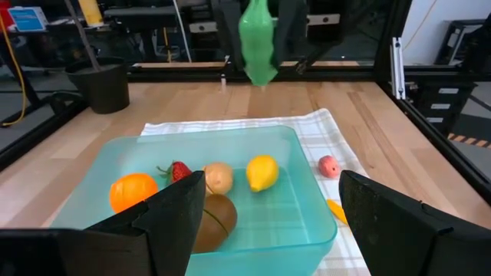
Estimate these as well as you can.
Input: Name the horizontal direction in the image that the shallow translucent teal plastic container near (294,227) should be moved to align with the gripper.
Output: left
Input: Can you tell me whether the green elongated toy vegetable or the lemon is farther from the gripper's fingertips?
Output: lemon
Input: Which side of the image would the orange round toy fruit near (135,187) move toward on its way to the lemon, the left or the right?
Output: right
